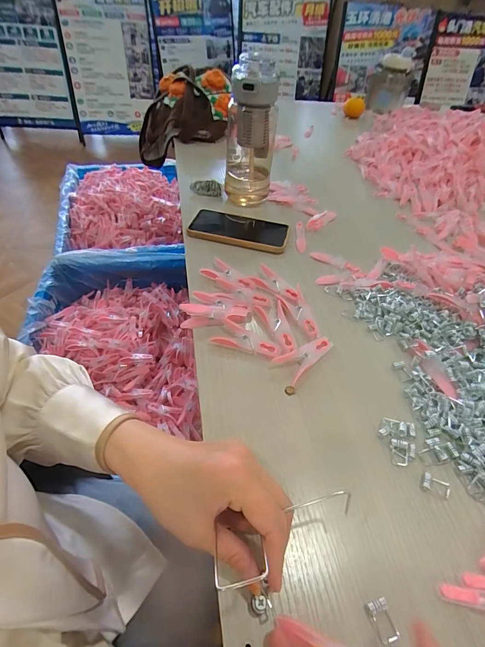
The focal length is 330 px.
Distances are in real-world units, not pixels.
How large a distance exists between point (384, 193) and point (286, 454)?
574mm

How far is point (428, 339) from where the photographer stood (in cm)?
40.2

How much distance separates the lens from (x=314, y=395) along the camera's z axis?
0.35m

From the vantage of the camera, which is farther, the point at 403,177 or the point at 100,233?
the point at 100,233

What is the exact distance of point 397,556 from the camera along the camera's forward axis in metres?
0.26

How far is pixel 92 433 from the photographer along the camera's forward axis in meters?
0.27

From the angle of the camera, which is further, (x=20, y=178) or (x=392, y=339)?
(x=20, y=178)

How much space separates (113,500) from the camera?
43.1 cm

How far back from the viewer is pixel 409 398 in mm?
350

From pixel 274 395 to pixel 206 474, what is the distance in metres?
0.13

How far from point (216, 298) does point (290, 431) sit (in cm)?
18.4

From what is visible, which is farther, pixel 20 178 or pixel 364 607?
pixel 20 178

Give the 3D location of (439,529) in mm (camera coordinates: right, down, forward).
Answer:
(160, 168, 271)

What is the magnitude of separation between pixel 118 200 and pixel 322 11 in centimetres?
200.9

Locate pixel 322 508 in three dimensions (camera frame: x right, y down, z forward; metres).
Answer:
(0.066, 0.152, 0.274)

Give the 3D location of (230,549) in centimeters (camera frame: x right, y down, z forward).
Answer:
(-0.8, 15.3, 22.6)

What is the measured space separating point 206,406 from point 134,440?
0.282 feet

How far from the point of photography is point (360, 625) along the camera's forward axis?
0.23 m

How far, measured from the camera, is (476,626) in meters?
0.23

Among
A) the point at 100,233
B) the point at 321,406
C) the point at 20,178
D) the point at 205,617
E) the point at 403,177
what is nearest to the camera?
the point at 321,406

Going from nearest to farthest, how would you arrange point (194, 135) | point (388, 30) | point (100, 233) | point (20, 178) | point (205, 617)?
point (205, 617) → point (194, 135) → point (100, 233) → point (388, 30) → point (20, 178)

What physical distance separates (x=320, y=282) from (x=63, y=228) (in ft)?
3.28

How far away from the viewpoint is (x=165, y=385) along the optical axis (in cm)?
82.2
